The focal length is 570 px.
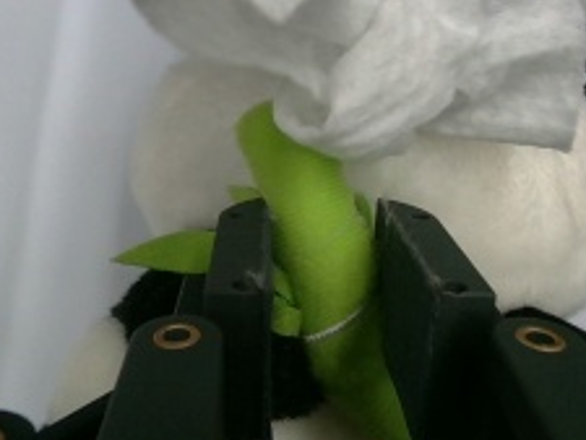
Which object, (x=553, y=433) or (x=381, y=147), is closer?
(x=553, y=433)

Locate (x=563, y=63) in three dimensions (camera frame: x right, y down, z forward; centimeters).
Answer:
(4.3, -2.5, 9.1)

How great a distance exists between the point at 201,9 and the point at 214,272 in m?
0.036

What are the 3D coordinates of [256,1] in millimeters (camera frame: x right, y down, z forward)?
(-4, -24, 62)

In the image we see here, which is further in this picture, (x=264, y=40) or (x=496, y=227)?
(x=496, y=227)

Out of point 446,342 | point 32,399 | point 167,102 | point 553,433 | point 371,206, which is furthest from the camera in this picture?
point 32,399

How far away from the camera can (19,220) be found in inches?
8.86

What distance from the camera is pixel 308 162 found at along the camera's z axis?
96 millimetres

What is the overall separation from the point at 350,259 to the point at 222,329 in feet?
0.093

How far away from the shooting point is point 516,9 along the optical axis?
3.03 inches

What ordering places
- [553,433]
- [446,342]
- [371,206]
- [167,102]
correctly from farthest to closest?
[167,102] > [371,206] > [446,342] > [553,433]

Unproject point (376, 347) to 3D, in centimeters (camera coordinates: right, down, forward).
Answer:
(1.4, 2.1, 9.4)

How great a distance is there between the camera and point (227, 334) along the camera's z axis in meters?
0.076

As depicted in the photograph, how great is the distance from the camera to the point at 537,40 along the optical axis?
79 millimetres

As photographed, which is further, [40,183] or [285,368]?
[40,183]

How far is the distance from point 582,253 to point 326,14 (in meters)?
0.084

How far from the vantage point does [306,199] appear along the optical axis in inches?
3.76

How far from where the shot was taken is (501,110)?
8.6 cm

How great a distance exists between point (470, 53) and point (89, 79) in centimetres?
20.5

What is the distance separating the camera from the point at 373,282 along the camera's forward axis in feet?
0.324

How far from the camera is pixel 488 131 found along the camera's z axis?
88 millimetres

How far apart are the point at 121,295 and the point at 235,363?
0.507 feet

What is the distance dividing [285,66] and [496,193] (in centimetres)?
5.1
